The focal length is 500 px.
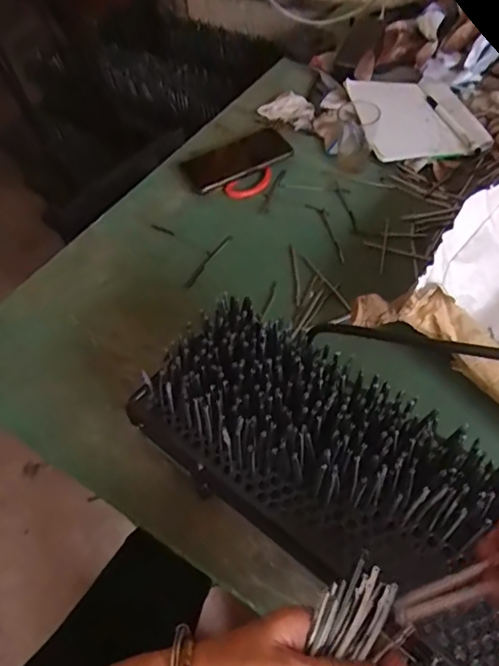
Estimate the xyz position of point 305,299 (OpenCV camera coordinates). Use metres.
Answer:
(0.069, -0.040, 0.608)

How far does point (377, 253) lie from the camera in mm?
641

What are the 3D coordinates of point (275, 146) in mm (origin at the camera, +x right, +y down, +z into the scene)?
(39, -283, 760)

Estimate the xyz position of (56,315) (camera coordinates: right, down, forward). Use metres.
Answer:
(-0.242, -0.021, 0.625)

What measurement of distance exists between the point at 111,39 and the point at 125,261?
2.777 ft

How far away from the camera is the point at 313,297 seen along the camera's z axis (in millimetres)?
610

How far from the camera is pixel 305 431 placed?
0.367 metres

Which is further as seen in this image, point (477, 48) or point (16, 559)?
point (16, 559)

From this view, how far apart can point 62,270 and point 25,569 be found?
708 millimetres

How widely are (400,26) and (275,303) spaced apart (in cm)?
66.9

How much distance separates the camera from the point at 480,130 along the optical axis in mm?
739

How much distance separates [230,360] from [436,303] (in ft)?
0.800

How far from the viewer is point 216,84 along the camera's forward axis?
1.185 metres

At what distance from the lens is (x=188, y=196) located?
2.355ft

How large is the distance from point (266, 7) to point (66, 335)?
104.5cm

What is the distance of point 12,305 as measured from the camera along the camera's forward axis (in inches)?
25.03

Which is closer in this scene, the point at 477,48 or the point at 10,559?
the point at 477,48

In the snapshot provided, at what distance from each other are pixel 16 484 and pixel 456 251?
1.087 meters

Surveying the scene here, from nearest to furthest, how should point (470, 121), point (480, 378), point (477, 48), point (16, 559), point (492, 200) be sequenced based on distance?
point (480, 378), point (492, 200), point (470, 121), point (477, 48), point (16, 559)

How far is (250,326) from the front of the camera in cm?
43.8

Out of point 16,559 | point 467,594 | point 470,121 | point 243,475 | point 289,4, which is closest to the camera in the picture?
point 467,594

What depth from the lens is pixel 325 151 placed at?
77.9cm

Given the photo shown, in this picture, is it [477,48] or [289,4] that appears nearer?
[477,48]
